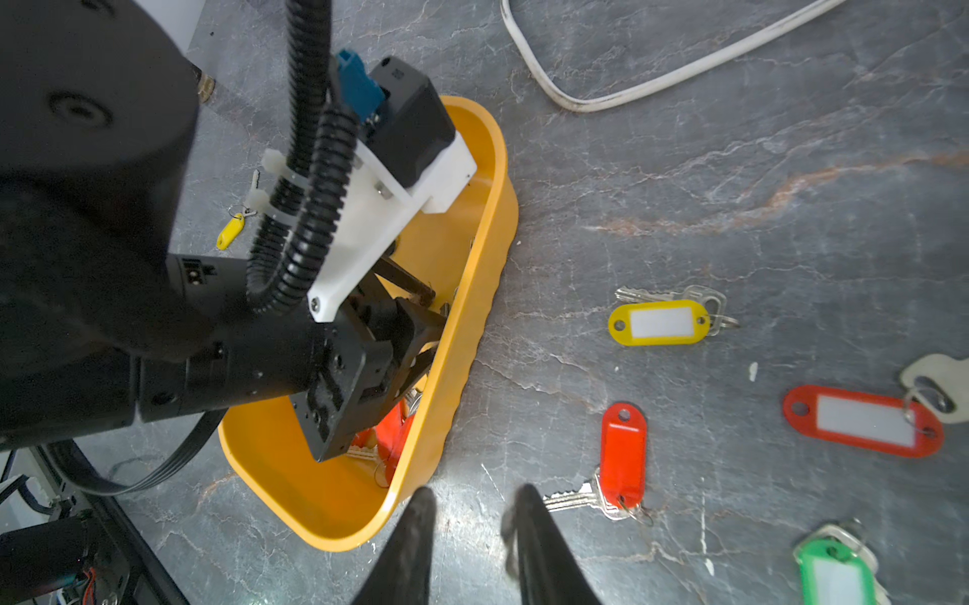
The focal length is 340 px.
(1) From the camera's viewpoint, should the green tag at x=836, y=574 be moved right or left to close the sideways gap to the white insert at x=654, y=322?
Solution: left
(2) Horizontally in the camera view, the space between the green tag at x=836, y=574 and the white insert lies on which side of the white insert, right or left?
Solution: right
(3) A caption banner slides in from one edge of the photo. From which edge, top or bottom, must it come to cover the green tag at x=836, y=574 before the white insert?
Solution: bottom
